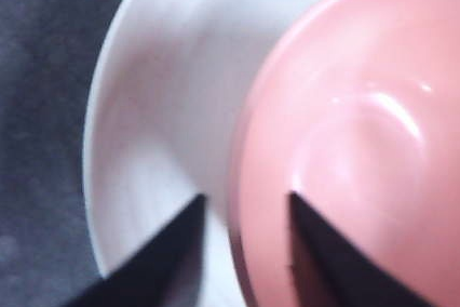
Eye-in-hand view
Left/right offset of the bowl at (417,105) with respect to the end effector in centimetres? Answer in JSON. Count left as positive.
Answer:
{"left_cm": -6.1}
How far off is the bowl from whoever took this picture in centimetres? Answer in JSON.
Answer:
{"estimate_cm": 18.1}
